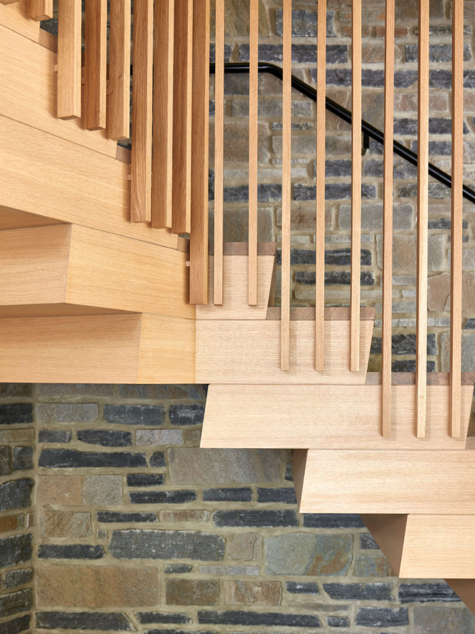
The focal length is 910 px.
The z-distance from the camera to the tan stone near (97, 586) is 3.12 metres.
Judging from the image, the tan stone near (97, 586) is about 0.42 metres long.
